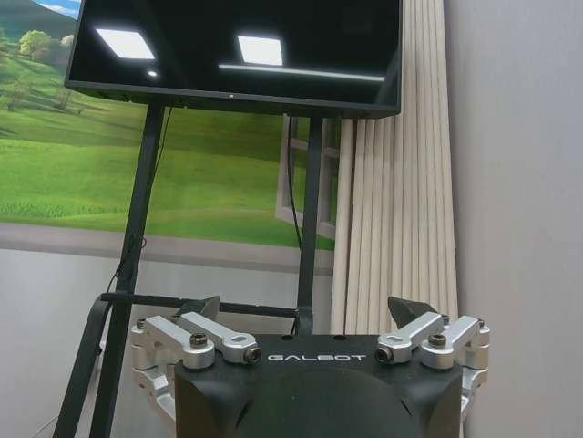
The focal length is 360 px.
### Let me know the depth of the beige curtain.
around 1.074 m

